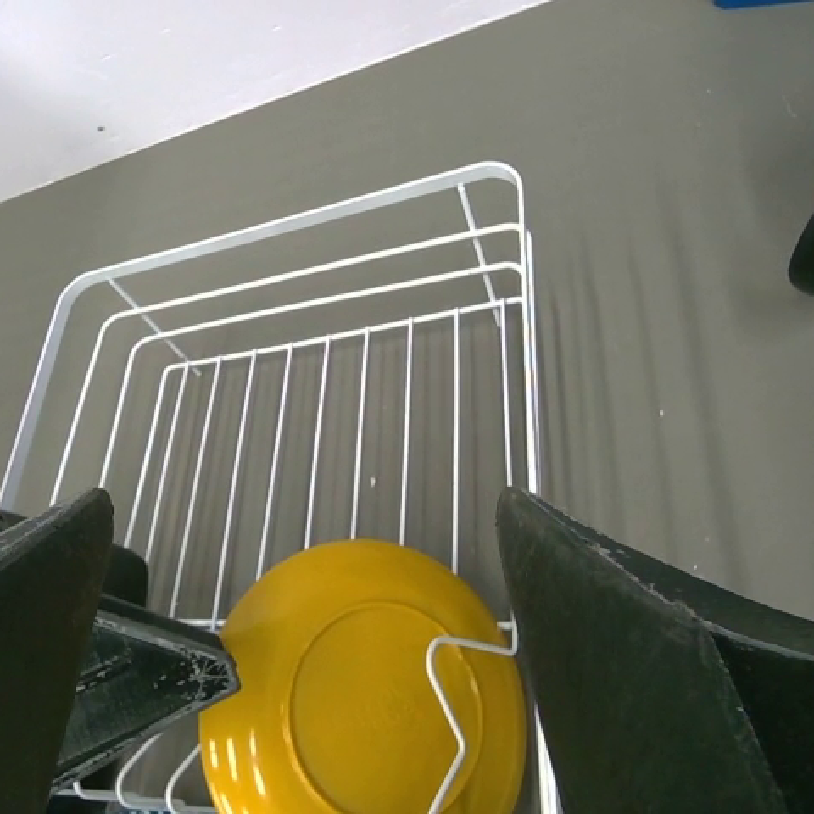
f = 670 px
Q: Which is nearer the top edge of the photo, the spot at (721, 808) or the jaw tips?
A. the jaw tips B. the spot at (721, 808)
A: A. the jaw tips
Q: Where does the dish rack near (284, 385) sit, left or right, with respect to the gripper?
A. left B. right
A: A. left
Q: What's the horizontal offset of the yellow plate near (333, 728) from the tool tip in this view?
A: right by 0.9 centimeters
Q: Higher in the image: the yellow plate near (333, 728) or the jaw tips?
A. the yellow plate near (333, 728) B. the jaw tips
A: B. the jaw tips
